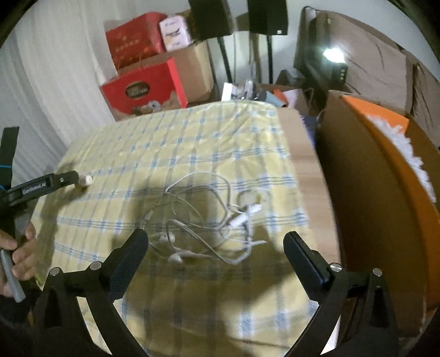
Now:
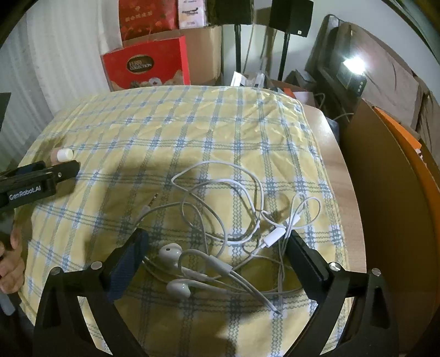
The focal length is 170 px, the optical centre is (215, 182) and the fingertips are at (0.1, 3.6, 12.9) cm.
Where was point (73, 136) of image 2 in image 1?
[89, 164]
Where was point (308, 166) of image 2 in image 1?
[273, 164]
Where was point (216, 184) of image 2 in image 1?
[198, 188]
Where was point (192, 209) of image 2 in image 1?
[182, 208]
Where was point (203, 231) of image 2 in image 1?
[190, 223]
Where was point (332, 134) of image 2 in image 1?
[305, 131]
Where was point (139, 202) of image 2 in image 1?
[146, 208]
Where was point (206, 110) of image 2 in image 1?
[192, 131]
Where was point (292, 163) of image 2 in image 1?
[258, 164]
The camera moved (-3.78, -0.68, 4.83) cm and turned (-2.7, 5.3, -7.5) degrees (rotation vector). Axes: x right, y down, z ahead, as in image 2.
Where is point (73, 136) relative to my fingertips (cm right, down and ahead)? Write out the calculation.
In image 1: (89, 164)
Lens distortion: too large to triangulate
Depth by eye ≈ 19.5 cm
Right of the camera ≈ -23.2 cm
Down from the camera ≈ -7.5 cm
Offset = (right, down, depth) − fingertips = (-23.2, -7.5, 19.5) − (0.1, 3.6, 12.9) = (-23.3, -11.1, 6.6) cm
If I closed now, would that point be between the fingertips? no
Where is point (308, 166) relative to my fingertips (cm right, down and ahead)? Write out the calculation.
In image 1: (273, 164)
Lens distortion: too large to triangulate
Depth by eye ≈ 15.0 cm
Right of the camera ≈ 9.2 cm
Down from the camera ≈ -1.5 cm
Offset = (right, down, depth) − fingertips = (9.2, -1.5, 15.0) − (0.1, 3.6, 12.9) = (9.1, -5.1, 2.1) cm
If I closed now, would that point be between the fingertips? no
